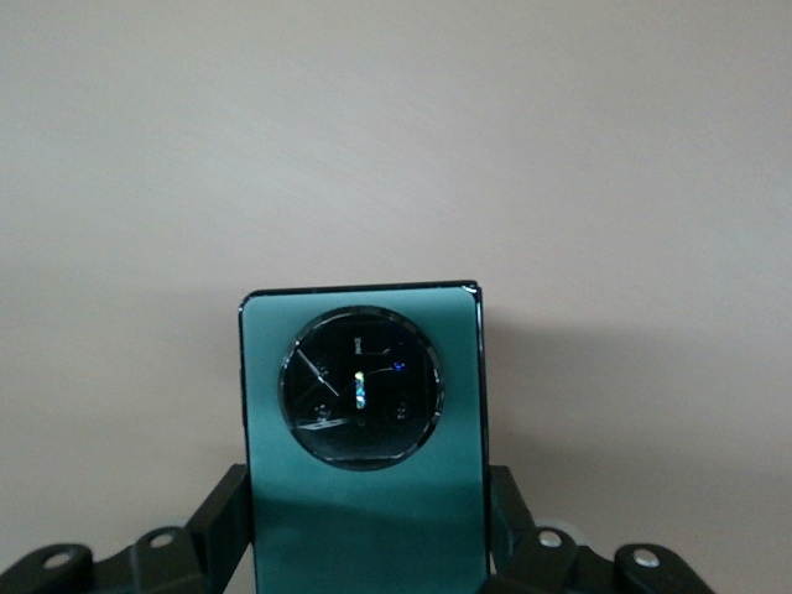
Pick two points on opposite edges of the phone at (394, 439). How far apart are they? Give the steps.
Actual span: about 6.6 cm
Endpoints: (246, 445), (486, 436)
Span in pixels = sqrt((486 - 246)^2 + (445 - 436)^2) = 240 px
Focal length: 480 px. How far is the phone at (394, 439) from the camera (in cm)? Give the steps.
Depth = focal length * actual span / span in pixels = 480 * 6.6 / 240 = 13.2 cm
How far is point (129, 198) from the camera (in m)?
0.210
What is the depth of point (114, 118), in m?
0.206
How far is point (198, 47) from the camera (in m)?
0.203
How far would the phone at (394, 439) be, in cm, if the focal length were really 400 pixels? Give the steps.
Depth = focal length * actual span / span in pixels = 400 * 6.6 / 240 = 11.0 cm
